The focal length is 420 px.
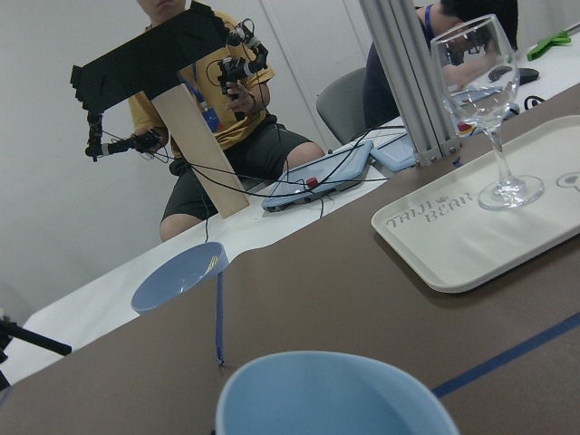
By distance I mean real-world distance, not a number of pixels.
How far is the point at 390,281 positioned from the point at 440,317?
0.086 meters

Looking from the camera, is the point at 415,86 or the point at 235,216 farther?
the point at 235,216

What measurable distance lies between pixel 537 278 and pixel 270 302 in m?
0.299

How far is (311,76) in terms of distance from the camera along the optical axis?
2474mm

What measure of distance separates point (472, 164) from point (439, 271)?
0.708ft

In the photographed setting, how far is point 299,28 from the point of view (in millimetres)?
2378

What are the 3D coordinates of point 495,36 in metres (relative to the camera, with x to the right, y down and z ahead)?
(0.196, -0.176, 0.403)

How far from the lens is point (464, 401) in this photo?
0.298m

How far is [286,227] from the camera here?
3.277 ft

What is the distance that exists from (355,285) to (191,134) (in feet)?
2.807

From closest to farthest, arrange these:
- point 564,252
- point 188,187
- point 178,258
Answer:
point 564,252 → point 178,258 → point 188,187

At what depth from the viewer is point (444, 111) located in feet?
2.059

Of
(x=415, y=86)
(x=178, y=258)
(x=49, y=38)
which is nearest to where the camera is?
(x=415, y=86)

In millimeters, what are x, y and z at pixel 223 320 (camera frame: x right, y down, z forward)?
(-88, 131, 551)

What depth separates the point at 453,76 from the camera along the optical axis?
428 millimetres

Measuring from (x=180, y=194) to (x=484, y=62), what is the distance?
48.72 inches

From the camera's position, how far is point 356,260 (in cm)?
52.3

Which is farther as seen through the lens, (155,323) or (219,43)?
(219,43)

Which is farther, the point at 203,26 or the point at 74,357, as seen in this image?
the point at 203,26

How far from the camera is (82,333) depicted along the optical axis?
1.030 meters

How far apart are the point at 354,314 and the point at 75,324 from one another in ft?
3.066

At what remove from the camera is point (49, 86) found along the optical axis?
7.338 feet

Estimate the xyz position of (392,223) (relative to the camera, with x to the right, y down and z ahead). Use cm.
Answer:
(13.4, 0.5, 55.1)
